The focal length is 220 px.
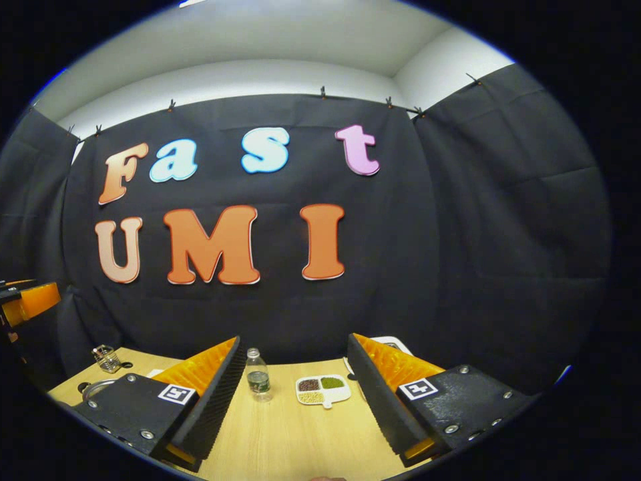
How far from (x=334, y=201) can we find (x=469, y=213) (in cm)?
61.2

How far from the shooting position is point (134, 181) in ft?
1.955

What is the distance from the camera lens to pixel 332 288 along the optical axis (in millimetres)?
775

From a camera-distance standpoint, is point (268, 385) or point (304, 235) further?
point (304, 235)

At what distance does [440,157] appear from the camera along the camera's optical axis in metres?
0.901

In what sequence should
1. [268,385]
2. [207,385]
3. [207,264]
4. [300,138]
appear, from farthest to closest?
[300,138]
[207,264]
[268,385]
[207,385]

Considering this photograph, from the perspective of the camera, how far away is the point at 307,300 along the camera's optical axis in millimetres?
751

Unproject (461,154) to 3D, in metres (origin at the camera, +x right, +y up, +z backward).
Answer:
(0.703, 0.467, -0.789)

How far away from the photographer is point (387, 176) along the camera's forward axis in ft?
2.878

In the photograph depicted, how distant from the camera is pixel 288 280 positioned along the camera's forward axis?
742mm

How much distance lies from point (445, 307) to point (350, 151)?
0.888 meters

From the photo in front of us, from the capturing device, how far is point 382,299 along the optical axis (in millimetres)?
815

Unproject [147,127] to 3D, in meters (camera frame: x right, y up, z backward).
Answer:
(-0.781, 0.626, -0.609)

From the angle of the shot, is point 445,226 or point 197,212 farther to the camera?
point 445,226

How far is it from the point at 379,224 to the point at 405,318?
0.477m

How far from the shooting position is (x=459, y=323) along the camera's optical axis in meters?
0.725

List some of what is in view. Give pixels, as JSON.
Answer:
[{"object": "wire holder", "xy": [107, 357]}, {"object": "table", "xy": [290, 427]}, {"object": "water bottle", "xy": [258, 375]}]

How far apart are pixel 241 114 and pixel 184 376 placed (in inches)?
40.77
